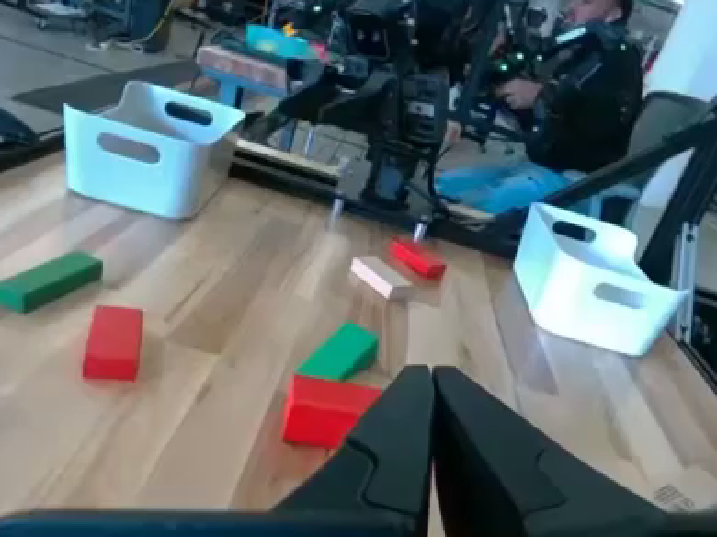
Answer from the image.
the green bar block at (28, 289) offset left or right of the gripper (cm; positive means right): -24.8
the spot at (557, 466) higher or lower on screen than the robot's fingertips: lower
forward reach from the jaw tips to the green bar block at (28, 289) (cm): 27.2
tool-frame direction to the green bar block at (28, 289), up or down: down
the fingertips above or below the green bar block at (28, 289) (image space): below
